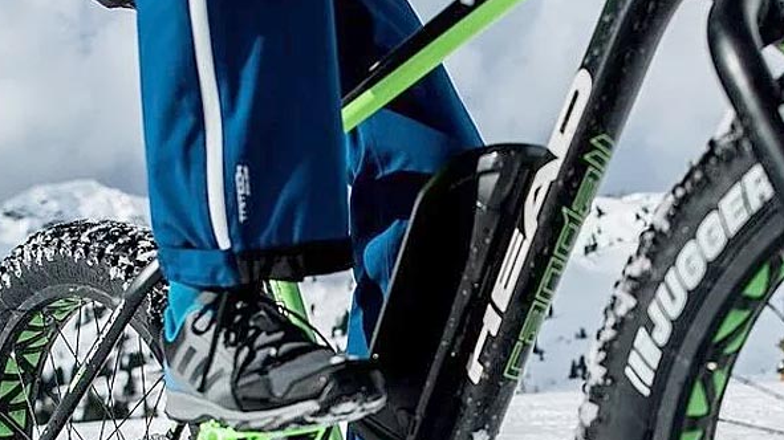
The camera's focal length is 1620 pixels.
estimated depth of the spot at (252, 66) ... 1.74 metres
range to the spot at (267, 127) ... 1.75 metres
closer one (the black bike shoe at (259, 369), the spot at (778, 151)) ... the spot at (778, 151)
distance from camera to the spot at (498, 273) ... 1.82 metres
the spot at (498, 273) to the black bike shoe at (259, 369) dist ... 0.29 metres
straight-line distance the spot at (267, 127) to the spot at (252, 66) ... 0.07 metres
